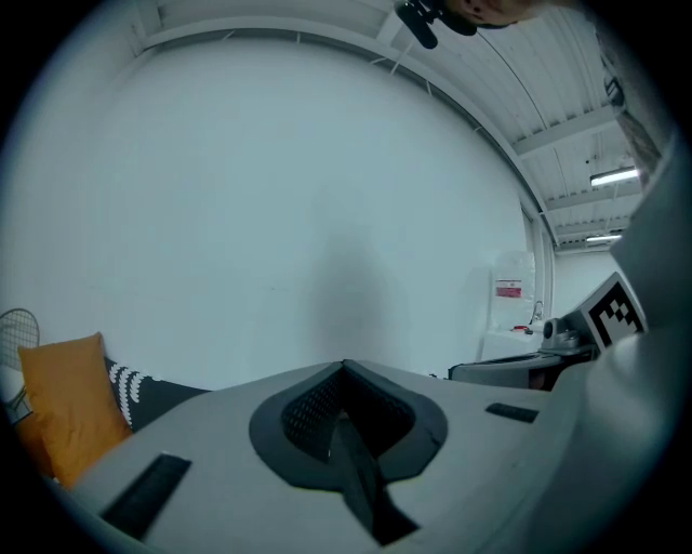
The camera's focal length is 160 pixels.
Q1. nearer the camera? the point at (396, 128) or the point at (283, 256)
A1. The point at (396, 128) and the point at (283, 256) differ in depth, and the closer of them is the point at (283, 256).

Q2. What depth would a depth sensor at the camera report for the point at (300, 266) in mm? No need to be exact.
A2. The point at (300, 266) lies at roughly 511 millimetres from the camera.

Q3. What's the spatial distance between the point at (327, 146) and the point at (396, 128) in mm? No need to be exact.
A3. The Euclidean distance from the point at (327, 146) to the point at (396, 128) measures 481 millimetres.

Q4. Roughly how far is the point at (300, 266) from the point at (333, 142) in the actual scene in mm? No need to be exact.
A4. The estimated distance from the point at (333, 142) to the point at (300, 266) is 541 millimetres.

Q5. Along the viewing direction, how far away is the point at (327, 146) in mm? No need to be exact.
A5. From where the picture was taken, the point at (327, 146) is about 555 millimetres away.

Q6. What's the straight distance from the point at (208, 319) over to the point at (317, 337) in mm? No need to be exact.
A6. The point at (208, 319) and the point at (317, 337) sit about 354 millimetres from each other.

